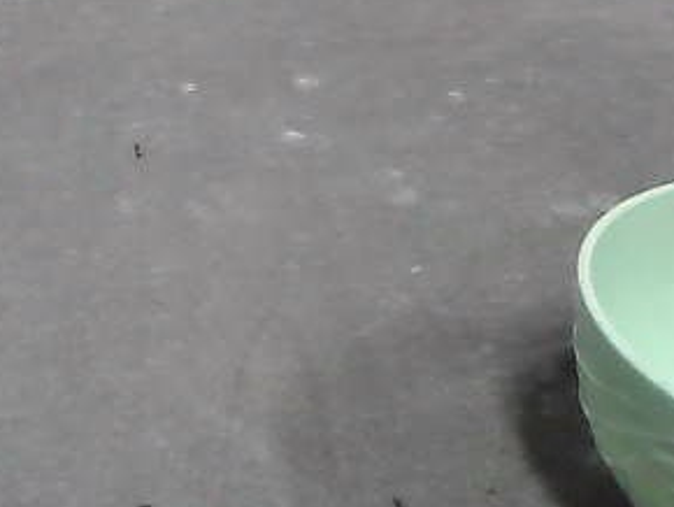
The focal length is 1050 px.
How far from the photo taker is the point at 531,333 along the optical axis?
1.284 feet

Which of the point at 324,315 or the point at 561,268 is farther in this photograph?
the point at 561,268

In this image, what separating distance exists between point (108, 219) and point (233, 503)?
18.5 cm

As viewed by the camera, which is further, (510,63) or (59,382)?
(510,63)

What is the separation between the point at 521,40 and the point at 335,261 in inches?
11.68

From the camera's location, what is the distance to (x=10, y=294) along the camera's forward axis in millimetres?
395

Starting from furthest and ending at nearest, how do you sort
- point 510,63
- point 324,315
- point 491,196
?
point 510,63
point 491,196
point 324,315

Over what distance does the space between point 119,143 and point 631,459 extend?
33.2 cm

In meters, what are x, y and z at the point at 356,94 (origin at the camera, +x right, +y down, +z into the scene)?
(0.010, -0.086, 0.588)

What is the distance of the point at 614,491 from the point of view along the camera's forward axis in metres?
0.320

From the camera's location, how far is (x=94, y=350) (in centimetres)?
36.6

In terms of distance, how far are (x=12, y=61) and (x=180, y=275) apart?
0.879 ft

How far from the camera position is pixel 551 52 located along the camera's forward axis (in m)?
0.655

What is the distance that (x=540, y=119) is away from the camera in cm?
56.5

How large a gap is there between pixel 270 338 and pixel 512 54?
33.1 cm

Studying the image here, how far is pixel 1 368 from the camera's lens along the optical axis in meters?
0.353

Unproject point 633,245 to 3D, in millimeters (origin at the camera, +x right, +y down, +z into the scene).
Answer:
(83, -2, 311)

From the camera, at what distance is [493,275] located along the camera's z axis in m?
0.426

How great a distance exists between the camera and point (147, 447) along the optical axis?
12.70 inches

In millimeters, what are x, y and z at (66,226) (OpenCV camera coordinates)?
(-115, -12, 443)

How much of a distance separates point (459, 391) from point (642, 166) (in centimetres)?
21.0

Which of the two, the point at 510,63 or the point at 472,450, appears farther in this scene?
the point at 510,63

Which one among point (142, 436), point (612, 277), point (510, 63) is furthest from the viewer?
point (510, 63)
